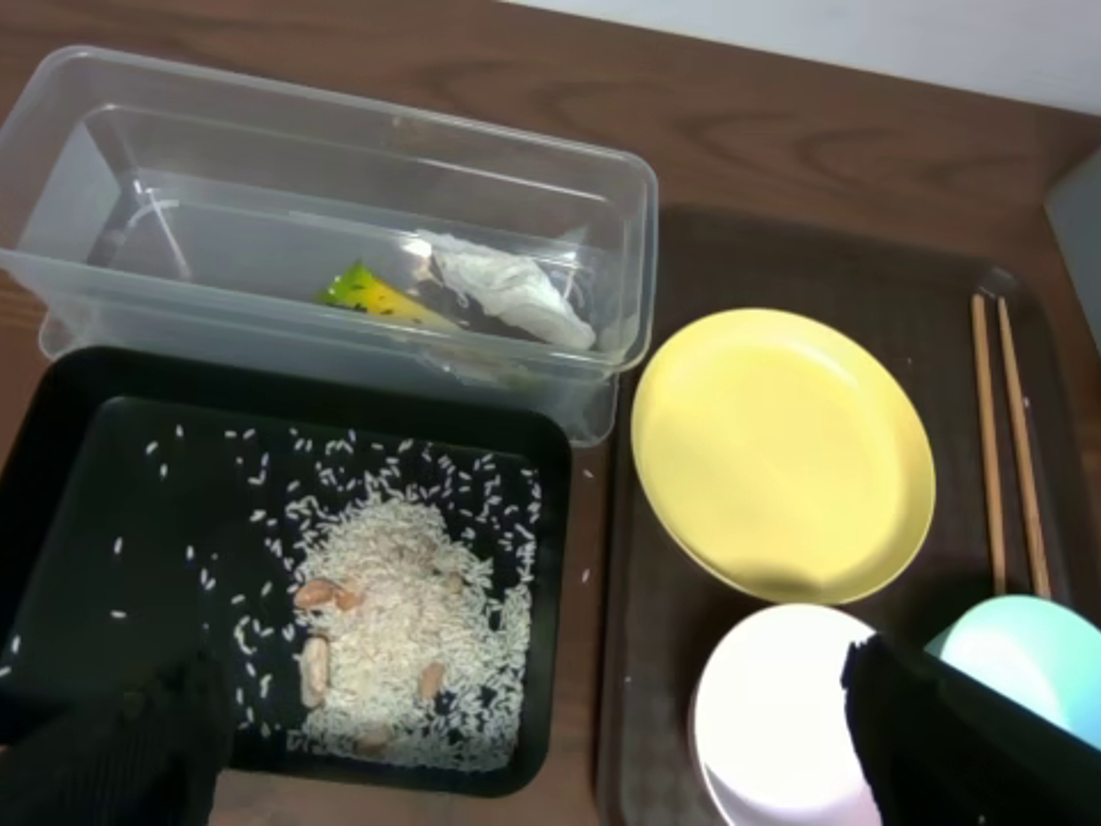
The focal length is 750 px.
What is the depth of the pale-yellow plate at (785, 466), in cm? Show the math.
Real size ≈ 18.1 cm
Edges: (634, 456), (930, 456)
Size in pixels = 930 - 634 = 296 px
Depth = focal length * real size / size in pixels = 750 * 18.1 / 296 = 45.9 cm
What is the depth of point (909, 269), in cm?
52.4
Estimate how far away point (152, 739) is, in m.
0.08
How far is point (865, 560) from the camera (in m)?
0.42
